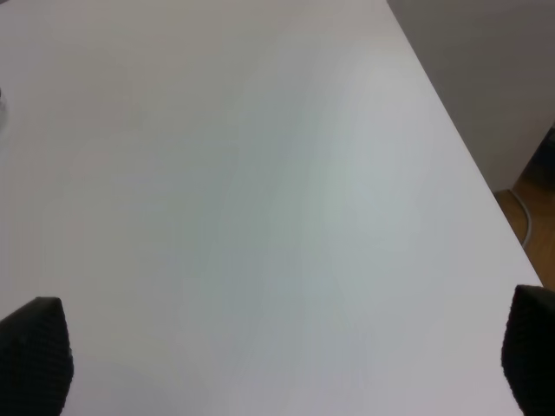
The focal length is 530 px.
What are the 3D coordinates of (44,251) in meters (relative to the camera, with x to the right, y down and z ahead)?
(-0.171, 0.032, 0.388)

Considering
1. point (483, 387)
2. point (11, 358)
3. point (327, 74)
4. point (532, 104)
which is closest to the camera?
point (11, 358)

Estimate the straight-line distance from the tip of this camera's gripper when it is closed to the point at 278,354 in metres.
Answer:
0.236

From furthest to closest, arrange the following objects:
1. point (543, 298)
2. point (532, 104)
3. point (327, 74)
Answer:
point (532, 104), point (327, 74), point (543, 298)

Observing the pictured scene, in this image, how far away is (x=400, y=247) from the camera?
0.405m

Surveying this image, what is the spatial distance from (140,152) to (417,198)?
0.778 feet

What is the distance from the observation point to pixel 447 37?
82.7 cm

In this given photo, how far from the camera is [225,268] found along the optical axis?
15.17 inches

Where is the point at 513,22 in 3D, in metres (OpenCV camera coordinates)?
(0.365, -0.288, 0.830)

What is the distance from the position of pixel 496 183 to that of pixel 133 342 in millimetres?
1126

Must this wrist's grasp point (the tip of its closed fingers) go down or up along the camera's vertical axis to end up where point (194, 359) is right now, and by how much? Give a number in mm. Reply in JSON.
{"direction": "down", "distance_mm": 68}

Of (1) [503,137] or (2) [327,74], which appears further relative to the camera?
(1) [503,137]

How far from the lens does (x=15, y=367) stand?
91mm

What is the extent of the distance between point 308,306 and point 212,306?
67 millimetres

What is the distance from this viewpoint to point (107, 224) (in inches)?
15.96

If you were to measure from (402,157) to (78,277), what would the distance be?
0.927 ft

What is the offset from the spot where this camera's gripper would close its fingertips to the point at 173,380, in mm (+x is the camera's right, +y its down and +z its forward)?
(-69, 78, 213)

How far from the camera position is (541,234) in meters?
1.408

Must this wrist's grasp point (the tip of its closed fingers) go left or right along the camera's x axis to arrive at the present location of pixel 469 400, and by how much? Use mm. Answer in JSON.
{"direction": "right", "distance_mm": 117}

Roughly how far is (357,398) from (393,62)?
0.357 metres

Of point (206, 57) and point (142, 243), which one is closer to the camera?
point (142, 243)

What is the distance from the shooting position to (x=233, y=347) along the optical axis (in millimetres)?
348

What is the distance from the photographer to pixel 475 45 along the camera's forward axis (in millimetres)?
855

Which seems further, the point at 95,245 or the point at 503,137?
the point at 503,137

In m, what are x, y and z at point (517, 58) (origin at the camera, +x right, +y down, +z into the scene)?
(0.402, -0.253, 0.902)

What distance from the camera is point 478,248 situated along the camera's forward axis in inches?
16.07

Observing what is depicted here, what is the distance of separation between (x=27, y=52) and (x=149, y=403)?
0.385m
